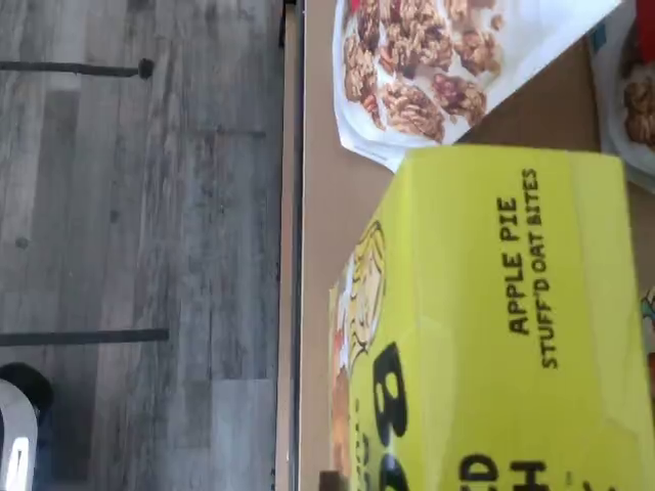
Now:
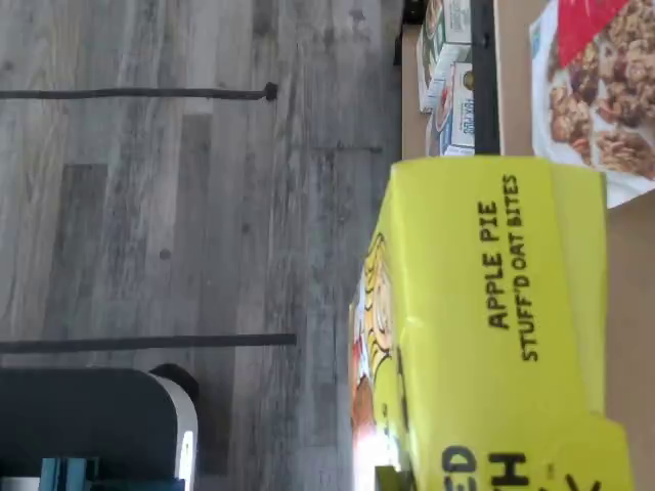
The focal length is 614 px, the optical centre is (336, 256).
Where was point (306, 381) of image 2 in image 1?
[178, 378]
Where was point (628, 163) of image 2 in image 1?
[415, 123]
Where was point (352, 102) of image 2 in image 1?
[234, 84]
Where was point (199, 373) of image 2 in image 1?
[56, 373]
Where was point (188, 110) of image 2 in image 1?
[53, 86]
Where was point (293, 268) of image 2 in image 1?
[166, 258]
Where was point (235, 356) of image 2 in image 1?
[99, 354]
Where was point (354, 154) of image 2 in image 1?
[236, 139]
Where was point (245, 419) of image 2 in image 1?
[108, 422]
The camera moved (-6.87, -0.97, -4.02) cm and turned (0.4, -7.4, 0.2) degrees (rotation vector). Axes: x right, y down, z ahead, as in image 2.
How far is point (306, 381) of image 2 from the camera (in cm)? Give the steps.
Same point in image 1: (178, 378)
Lens distortion: small
With the camera's turn undone = (178, 378) rotated by (-0.4, 7.4, -0.2) degrees = (261, 380)
Parallax in x = 261 - 306 = -45 px
Pixels from centre = 261 - 336 = -75 px
Depth = (focal length * move right - pixels from centre * move ahead) / parallax = (614 * (-6.87) - (-75) * (-4.02)) / (-45) = (-4218.18 - 301.5) / (-45) = -4519.68 / (-45) = 100.4 cm
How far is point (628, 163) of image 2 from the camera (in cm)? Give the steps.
Same point in image 1: (415, 123)
Lens distortion: small
With the camera's turn undone = (415, 123) rotated by (-0.4, 7.4, -0.2) degrees = (497, 124)
Parallax in x = 497 - 628 = -131 px
Pixels from centre = 497 - 336 = 161 px
Depth = (focal length * move right - pixels from centre * move ahead) / parallax = (614 * (-6.87) - 161 * (-4.02)) / (-131) = (-4218.18 - (-647.22)) / (-131) = -3570.96 / (-131) = 27.3 cm
